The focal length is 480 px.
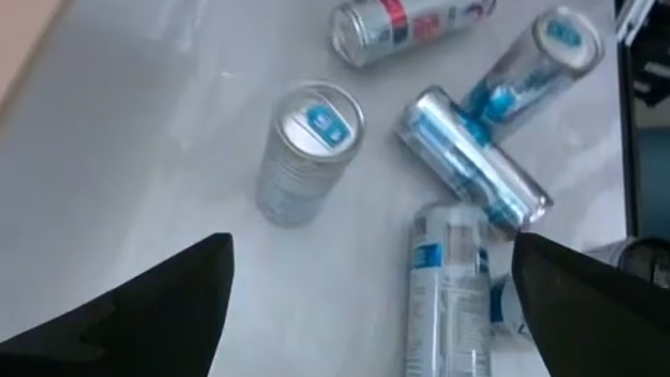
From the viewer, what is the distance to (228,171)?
1.233 feet

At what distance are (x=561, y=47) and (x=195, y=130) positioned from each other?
27.9 cm

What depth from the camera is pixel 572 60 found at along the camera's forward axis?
31.8cm

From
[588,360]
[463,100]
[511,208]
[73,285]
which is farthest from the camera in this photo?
[463,100]

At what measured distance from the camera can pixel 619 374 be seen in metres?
0.07

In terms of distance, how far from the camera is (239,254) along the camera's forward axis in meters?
0.35

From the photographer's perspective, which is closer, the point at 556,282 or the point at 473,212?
the point at 556,282

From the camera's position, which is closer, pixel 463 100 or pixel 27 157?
pixel 27 157

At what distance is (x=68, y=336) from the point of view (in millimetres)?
60

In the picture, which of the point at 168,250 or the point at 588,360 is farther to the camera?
the point at 168,250

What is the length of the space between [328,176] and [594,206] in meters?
0.30

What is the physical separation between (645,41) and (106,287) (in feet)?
2.37

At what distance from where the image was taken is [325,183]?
0.28 meters

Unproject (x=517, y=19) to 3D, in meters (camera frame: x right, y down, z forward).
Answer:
(0.195, -0.182, 0.503)

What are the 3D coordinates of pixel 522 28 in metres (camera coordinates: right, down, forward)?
(0.200, -0.171, 0.501)

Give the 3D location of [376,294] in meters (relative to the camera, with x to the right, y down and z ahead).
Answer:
(0.032, 0.081, 0.368)

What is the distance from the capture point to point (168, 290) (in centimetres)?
7.5

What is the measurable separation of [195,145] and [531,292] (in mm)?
323

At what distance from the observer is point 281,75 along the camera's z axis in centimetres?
41.7

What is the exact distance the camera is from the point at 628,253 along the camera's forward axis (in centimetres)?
24.7

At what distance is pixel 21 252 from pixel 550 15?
40.4 centimetres

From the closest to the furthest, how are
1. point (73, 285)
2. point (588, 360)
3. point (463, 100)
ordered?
point (588, 360), point (73, 285), point (463, 100)

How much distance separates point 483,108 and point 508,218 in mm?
94
